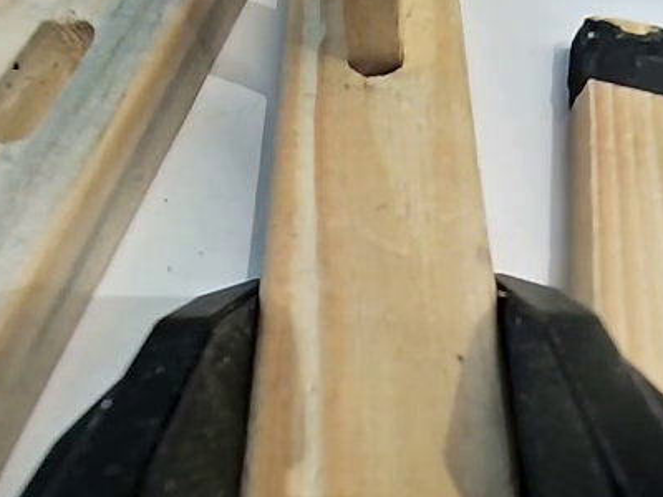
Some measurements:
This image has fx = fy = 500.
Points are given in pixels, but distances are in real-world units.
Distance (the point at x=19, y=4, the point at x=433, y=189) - 9.8 centimetres
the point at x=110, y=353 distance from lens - 10.0 centimetres
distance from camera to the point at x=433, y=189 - 9.4 centimetres
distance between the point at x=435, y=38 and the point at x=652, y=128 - 5.2 centimetres
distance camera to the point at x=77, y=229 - 9.7 centimetres
